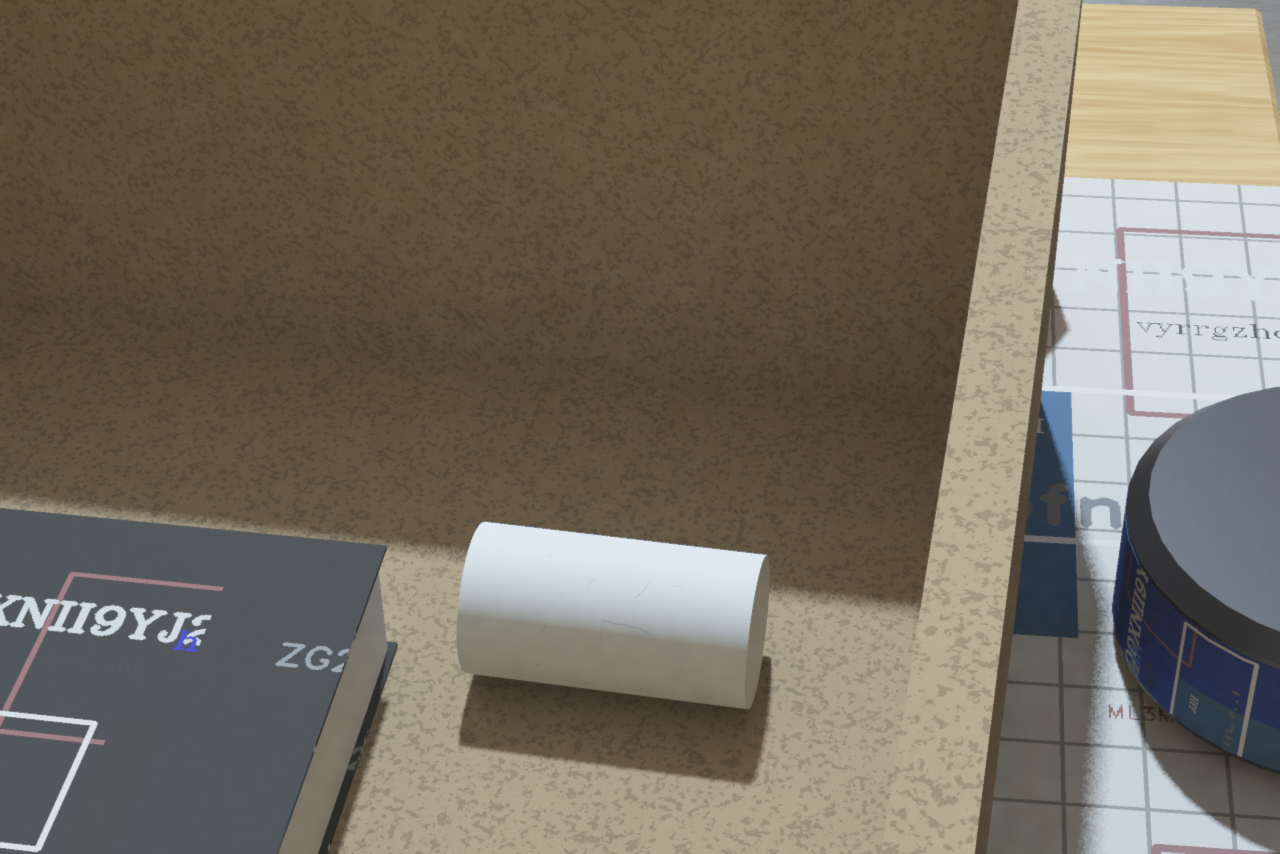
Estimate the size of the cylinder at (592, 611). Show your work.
Actual size: about 5.9 cm
Edges: (459, 595), (765, 633)
Size in pixels = sqrt((765 - 459)^2 + (633 - 595)^2) = 308 px
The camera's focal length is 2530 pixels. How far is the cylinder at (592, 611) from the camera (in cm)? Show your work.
Depth = focal length * actual size / size in pixels = 2530 * 5.9 / 308 = 48.5 cm
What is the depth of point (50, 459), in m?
0.549
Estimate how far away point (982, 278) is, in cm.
39.7
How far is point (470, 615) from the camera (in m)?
0.477
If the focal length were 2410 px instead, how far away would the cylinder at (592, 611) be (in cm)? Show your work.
Depth = focal length * actual size / size in pixels = 2410 * 5.9 / 308 = 46.2 cm
